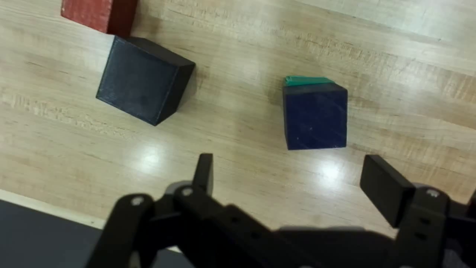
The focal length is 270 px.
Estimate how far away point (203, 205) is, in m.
0.10
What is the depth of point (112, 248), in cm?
8.2
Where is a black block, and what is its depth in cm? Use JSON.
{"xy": [138, 78], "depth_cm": 25.9}
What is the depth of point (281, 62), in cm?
30.8
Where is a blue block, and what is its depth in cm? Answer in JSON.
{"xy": [316, 118], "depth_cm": 23.8}
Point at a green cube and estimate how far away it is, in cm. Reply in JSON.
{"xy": [306, 80], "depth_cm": 28.8}
